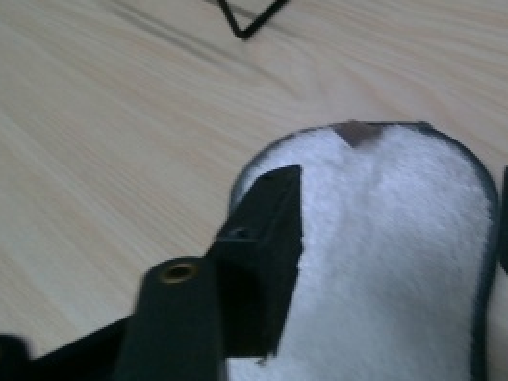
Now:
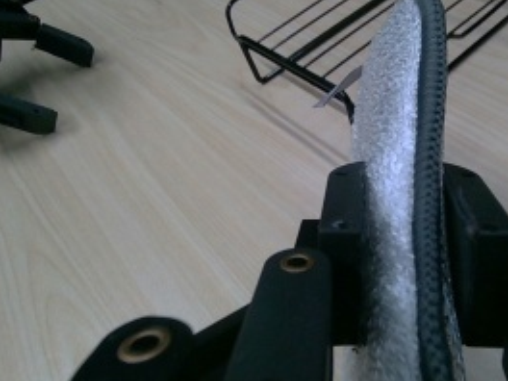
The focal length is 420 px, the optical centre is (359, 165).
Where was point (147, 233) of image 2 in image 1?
out of view
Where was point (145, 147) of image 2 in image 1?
out of view
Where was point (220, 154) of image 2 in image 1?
[80, 72]
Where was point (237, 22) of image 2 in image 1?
out of view
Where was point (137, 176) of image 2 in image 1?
out of view
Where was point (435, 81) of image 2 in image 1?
moved
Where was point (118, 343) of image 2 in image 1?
on the gripper
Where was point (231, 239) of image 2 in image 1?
[98, 160]
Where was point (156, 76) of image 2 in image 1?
out of view
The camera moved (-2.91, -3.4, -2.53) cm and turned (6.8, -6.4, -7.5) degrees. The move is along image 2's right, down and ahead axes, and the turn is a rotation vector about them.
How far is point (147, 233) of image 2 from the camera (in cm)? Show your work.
In image 1: out of view, so can't triangulate
Estimated depth ≈ 24.4 cm
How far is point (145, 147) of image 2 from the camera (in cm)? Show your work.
In image 1: out of view, so can't triangulate
Estimated depth ≈ 29.2 cm
